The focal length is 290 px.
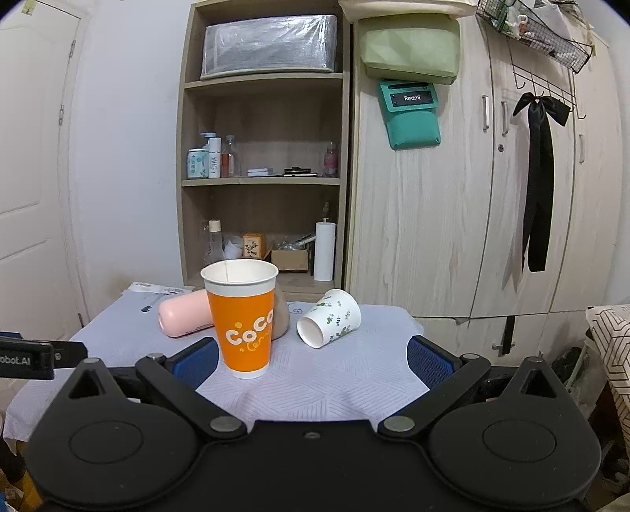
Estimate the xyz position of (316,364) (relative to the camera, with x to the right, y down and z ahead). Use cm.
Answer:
(0.9, 12.3, 38.4)

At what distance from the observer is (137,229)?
3.876 feet

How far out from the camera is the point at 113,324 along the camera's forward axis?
0.428 metres

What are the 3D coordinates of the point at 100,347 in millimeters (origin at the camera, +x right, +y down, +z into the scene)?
(-327, 115, 361)

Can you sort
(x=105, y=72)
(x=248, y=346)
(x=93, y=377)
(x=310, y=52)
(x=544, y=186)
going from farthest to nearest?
(x=105, y=72)
(x=310, y=52)
(x=544, y=186)
(x=248, y=346)
(x=93, y=377)

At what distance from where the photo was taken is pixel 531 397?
0.055 m

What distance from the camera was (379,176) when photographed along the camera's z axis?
68.2 cm

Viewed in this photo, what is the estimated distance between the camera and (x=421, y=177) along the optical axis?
0.674 metres

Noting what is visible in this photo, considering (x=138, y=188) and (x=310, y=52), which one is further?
(x=138, y=188)

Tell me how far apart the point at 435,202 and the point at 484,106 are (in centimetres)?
31.8

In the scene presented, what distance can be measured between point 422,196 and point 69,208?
158.1cm

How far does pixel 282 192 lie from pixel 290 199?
39mm

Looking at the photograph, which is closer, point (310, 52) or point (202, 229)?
point (310, 52)

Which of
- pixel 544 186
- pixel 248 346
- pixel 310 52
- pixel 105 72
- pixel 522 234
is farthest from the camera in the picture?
pixel 105 72

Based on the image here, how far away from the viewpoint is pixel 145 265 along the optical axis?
124.0cm

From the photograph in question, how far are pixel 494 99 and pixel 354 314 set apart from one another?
704 mm

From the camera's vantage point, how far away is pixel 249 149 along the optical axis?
0.990m

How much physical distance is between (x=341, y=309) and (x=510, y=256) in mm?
629

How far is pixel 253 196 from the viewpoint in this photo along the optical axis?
1046 millimetres

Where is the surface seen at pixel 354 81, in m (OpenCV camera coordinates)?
(0.113, -0.490, 0.627)

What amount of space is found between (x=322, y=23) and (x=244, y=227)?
0.764 metres

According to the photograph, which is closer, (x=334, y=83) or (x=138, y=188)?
(x=334, y=83)

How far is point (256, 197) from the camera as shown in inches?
41.23
